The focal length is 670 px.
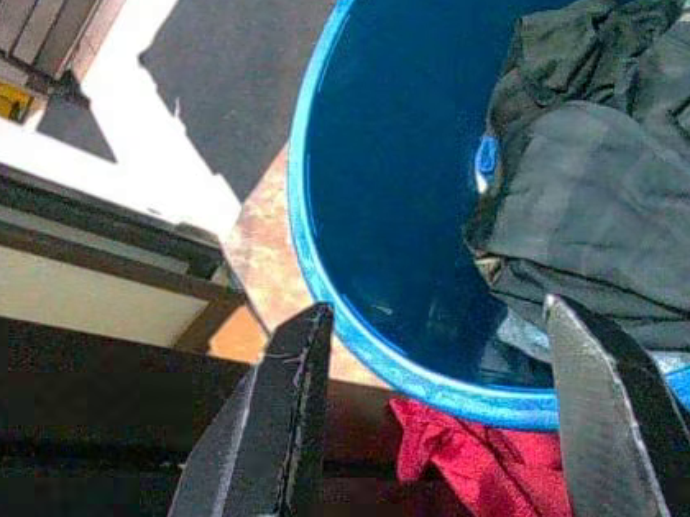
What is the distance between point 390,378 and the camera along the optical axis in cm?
28.0

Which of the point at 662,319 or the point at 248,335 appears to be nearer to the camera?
the point at 662,319

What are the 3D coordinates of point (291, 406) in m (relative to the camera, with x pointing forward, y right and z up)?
(0.081, -0.006, -0.018)

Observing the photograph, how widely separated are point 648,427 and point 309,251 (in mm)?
258

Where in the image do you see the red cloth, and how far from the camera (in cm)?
[482,465], 43.3 cm

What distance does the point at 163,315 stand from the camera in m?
1.15

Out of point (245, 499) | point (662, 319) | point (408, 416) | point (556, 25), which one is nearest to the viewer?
point (245, 499)

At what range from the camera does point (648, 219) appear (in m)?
0.32

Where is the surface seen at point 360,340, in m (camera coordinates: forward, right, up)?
(0.294, 0.007, -0.036)

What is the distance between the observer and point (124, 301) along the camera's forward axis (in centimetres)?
109.4

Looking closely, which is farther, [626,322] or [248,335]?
[248,335]

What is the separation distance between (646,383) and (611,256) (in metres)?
0.26

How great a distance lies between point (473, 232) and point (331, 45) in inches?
5.75

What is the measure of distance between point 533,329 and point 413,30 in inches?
7.37

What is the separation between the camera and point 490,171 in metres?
0.46

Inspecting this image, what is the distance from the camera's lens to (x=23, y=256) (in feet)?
3.22

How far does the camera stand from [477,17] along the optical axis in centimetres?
40.9

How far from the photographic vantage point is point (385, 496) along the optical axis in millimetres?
420
